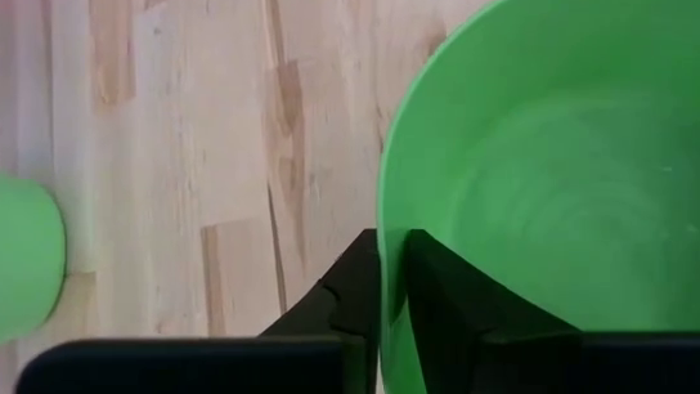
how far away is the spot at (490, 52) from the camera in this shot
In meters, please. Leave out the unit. 0.12
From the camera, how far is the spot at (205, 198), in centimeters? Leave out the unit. 20
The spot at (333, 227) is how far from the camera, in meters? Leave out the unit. 0.17
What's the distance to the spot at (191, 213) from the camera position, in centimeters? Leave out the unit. 21
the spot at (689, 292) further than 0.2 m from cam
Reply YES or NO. NO
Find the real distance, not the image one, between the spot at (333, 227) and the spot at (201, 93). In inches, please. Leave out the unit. 4
